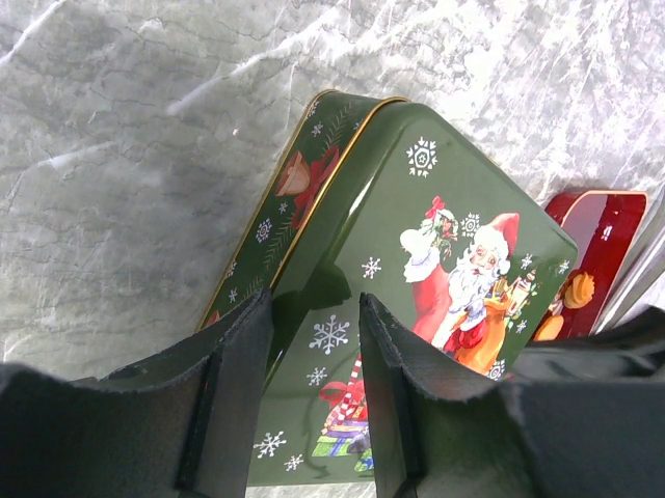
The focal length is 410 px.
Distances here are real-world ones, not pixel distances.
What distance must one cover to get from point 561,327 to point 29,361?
0.454 metres

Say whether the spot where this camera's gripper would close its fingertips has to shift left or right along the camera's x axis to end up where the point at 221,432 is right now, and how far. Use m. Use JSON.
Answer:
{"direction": "left", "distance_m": 0.017}

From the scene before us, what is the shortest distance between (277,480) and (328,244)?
0.109 meters

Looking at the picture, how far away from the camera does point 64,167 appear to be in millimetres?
141

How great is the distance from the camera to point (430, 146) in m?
0.148

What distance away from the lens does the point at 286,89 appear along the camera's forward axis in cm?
17.4

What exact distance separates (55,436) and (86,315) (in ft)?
0.477

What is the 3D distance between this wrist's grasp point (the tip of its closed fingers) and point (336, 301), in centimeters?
0.9

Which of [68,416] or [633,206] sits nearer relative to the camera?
[68,416]

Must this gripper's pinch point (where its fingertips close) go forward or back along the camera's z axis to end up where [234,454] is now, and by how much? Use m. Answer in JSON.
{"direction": "back", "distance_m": 0.053}

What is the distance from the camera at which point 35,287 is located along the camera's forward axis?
151mm

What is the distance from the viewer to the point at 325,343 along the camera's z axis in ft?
0.522

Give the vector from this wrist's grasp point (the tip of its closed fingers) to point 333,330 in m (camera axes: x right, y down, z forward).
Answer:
(0.007, 0.013, 0.009)

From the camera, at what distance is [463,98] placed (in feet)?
0.767

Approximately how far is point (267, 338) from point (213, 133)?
0.281 ft

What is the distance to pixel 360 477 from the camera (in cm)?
20.9

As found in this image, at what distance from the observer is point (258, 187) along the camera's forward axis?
0.606 feet

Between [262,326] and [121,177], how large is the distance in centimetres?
8.0

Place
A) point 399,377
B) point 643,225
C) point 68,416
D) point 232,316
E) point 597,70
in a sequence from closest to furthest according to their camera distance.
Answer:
point 68,416 < point 399,377 < point 232,316 < point 597,70 < point 643,225

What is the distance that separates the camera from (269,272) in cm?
16.0

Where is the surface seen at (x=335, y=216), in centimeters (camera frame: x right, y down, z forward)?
(0.1, -1.3, 14.5)

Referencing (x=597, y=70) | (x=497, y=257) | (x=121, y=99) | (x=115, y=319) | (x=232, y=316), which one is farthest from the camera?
(x=597, y=70)

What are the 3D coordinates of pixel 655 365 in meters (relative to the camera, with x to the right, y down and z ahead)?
(0.205, 0.072, 0.255)

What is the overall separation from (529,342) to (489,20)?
0.692 ft

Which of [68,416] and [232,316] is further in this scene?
[232,316]

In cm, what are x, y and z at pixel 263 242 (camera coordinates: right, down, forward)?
(-2.8, -0.4, 17.1)
